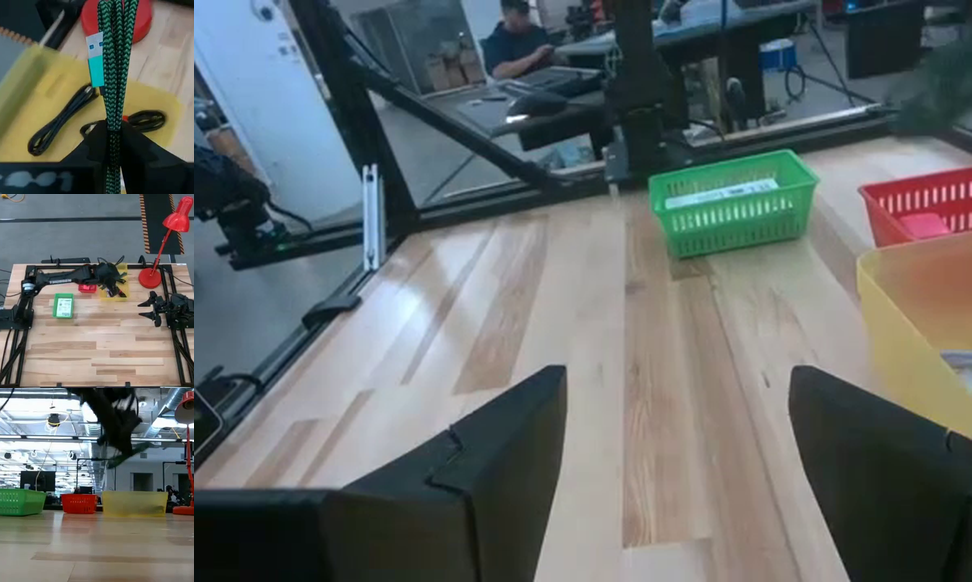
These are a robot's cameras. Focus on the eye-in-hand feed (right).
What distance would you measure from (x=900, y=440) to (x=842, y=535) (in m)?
0.025

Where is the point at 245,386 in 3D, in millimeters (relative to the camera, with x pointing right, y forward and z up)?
(-295, 486, -83)

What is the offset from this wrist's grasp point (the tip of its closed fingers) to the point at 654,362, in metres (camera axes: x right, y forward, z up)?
(0.031, 0.268, -0.033)

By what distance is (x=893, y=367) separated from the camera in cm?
27.9

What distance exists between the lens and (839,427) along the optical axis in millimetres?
82

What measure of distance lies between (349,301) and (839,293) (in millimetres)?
506

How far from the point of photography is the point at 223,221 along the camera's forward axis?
31.93 inches

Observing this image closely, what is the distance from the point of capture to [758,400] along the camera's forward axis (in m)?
0.315

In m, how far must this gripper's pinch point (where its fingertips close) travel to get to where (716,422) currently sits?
0.218

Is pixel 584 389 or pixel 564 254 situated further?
pixel 564 254

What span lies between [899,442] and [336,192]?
13.459ft

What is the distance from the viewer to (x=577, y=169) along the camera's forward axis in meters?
0.836

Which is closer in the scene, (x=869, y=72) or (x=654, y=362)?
(x=654, y=362)

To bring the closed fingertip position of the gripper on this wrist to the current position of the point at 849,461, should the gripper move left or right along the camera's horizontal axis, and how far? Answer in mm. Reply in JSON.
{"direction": "right", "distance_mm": 22}

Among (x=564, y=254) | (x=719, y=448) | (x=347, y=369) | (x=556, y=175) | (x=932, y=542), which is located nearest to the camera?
(x=932, y=542)

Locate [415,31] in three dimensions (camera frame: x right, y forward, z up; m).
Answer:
(-1.191, 3.879, 1.863)

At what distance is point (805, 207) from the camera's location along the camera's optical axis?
1.514 ft

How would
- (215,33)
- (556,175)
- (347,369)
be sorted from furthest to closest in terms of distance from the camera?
(215,33), (556,175), (347,369)

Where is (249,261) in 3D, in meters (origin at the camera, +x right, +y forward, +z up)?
(-0.496, 0.830, 0.045)

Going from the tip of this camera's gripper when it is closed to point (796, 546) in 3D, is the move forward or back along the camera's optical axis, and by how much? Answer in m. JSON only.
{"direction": "forward", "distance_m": 0.121}

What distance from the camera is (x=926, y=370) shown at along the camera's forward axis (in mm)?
232

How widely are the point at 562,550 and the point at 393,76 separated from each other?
654mm

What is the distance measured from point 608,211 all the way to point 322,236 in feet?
1.483

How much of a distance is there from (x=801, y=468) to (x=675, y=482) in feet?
0.219

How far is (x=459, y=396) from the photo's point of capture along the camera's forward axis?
1.325 feet

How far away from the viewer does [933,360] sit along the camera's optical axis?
22.0 centimetres
